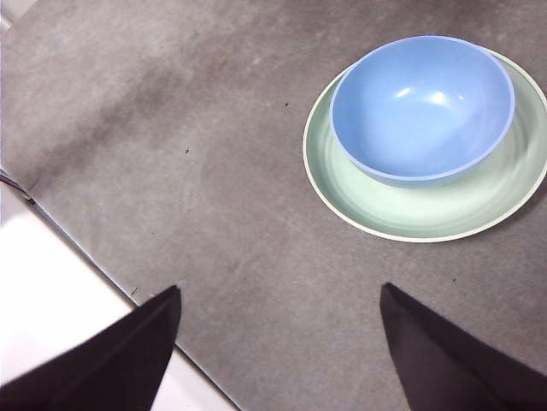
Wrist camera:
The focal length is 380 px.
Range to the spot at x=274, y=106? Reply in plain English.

I'd say 0.419 m.

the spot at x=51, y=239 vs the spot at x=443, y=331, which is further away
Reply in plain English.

The spot at x=51, y=239 is further away.

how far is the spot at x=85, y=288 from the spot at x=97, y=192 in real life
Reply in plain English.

About 0.112 m, straight-line.

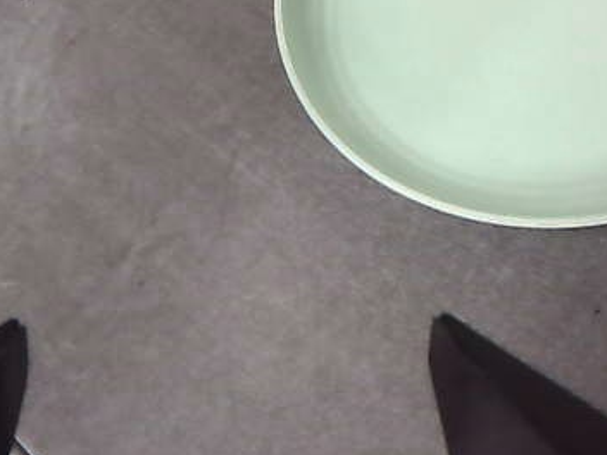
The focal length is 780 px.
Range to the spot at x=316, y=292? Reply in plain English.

I'd say 0.307 m.

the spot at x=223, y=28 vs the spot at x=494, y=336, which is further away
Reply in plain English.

The spot at x=223, y=28 is further away.

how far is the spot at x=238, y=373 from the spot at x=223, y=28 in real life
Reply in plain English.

About 0.152 m, straight-line.

